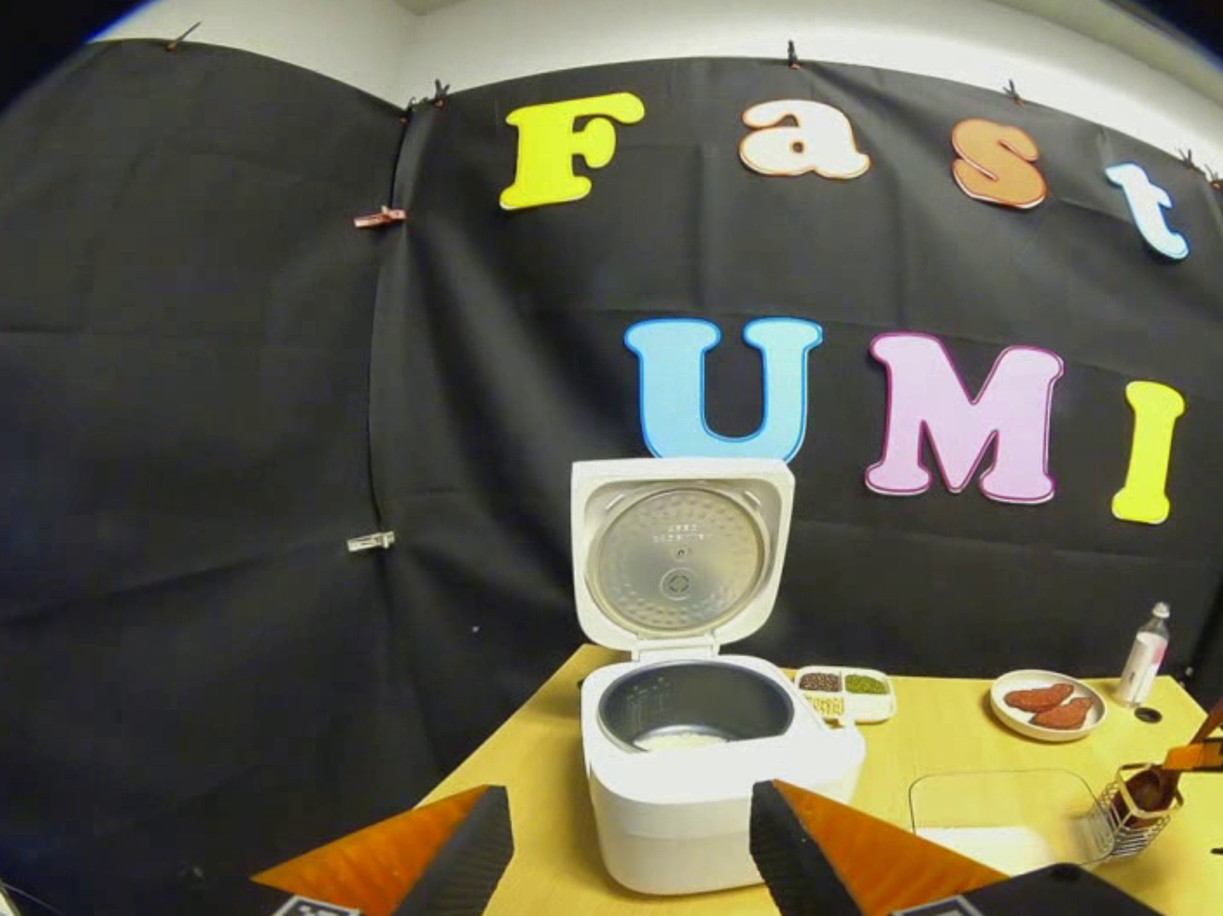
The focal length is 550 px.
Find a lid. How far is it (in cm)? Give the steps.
Location: (679, 517)
Edges: (575, 557), (783, 557)
Size in pixels = 783 − 575 = 208 px
True size ≈ 23.0 cm
Depth = focal length × true size ÷ size in pixels = 550 × 23.0 ÷ 208 = 60.8 cm
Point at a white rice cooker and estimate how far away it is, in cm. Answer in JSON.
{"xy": [701, 726], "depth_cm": 63.0}
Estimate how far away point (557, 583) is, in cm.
103.9
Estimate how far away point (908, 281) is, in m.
0.73
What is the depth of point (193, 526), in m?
0.65
